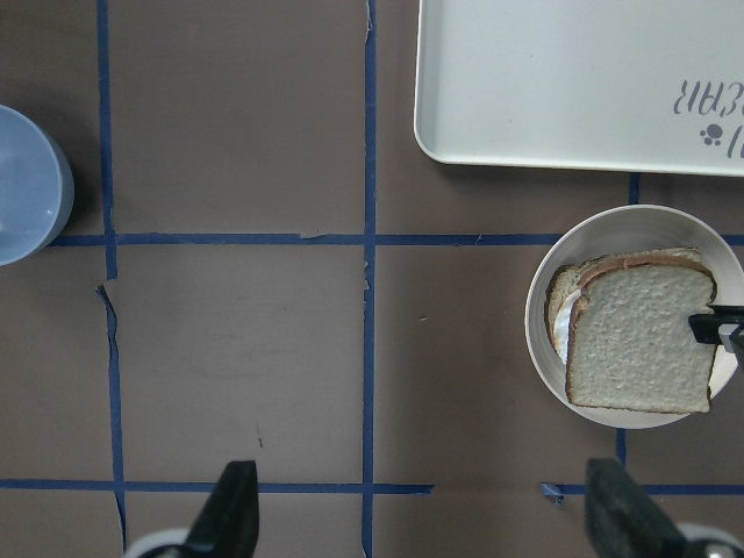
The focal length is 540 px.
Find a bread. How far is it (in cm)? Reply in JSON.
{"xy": [634, 355], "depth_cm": 44.1}
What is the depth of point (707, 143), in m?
0.485
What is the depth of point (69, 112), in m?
0.491
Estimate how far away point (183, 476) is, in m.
0.519
